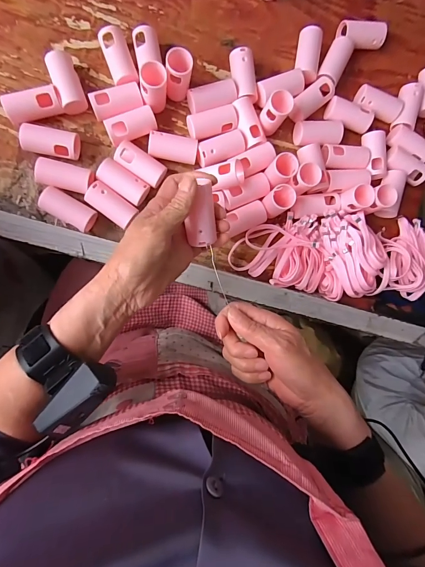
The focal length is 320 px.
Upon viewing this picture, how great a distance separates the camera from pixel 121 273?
0.870ft

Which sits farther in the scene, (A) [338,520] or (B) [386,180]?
(B) [386,180]

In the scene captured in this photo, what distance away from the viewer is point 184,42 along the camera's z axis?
427mm

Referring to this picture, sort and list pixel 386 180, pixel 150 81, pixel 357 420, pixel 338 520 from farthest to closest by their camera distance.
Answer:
pixel 386 180 → pixel 150 81 → pixel 357 420 → pixel 338 520

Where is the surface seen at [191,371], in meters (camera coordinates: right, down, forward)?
(-0.023, 0.099, 0.353)

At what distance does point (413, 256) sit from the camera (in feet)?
1.478

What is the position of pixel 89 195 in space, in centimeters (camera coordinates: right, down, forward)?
(-15.1, -10.8, 38.8)

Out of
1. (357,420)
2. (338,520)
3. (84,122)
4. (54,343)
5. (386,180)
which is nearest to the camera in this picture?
(338,520)

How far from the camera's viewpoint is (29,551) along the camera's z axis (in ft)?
0.490

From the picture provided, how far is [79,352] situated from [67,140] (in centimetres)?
26.0

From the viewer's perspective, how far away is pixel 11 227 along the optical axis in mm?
373

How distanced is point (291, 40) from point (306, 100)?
98 mm

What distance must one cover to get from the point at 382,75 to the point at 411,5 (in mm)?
122

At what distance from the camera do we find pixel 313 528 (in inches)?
7.11

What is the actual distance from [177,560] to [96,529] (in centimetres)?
4.2

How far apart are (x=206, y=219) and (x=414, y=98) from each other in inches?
15.07

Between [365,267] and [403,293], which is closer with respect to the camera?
[365,267]

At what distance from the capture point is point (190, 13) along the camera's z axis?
1.403ft

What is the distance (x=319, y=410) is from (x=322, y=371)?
38 mm

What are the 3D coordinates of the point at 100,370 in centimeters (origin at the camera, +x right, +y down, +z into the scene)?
(-9.2, 7.2, 26.1)

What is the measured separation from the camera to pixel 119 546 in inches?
5.84

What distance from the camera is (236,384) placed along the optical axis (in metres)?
0.366
